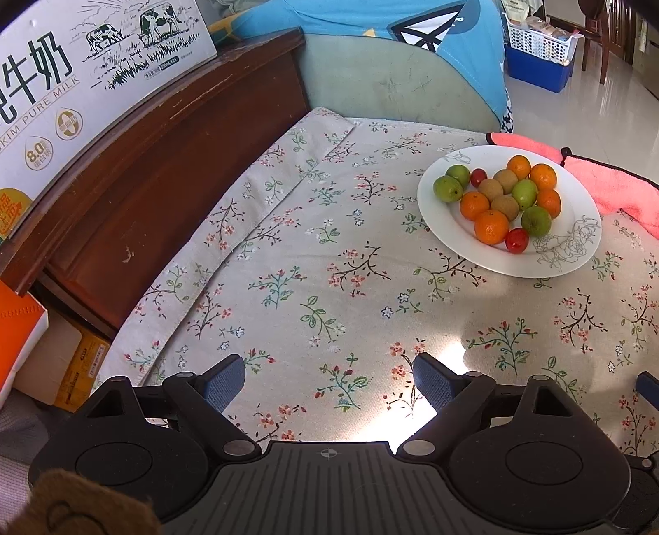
Between the spot at (x=493, y=139) and the spot at (x=192, y=133), the one more in the foreground is the spot at (x=192, y=133).
distance from the spot at (x=391, y=259) to the spot at (x=317, y=177) is roughly 17.4 cm
In this image, the depth of the spot at (x=469, y=390) is roughly 8.5 cm.
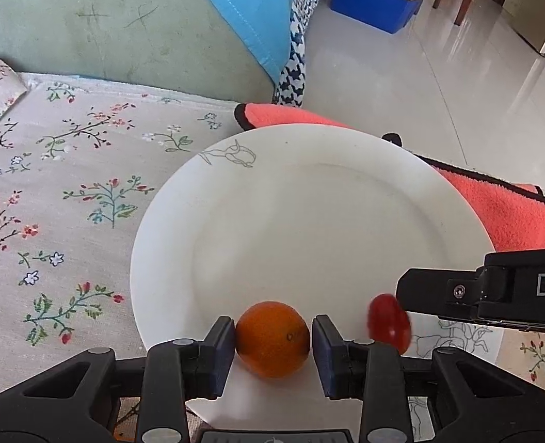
Between the spot at (x=59, y=92) and the spot at (x=243, y=398), the one more in the foreground is the spot at (x=243, y=398).
distance from the spot at (x=479, y=44) to the spot at (x=243, y=398) is roughly 236.3 cm
In this image, the depth of the spot at (x=475, y=255) is roughly 20.8 cm.
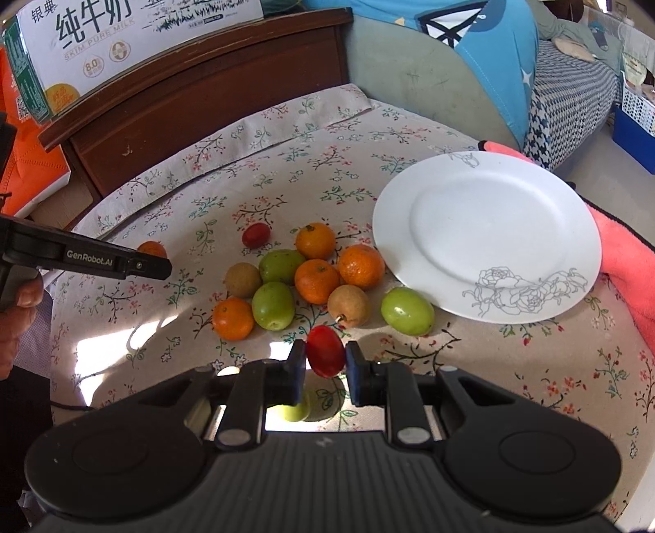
Between the spot at (x=198, y=87) and the spot at (x=577, y=310), the one more in the foreground is the spot at (x=577, y=310).
distance from the spot at (x=577, y=310) to the spot at (x=435, y=175) is roughly 18.8 cm
In this image, the depth of the spot at (x=308, y=308) is roughly 21.9 cm.
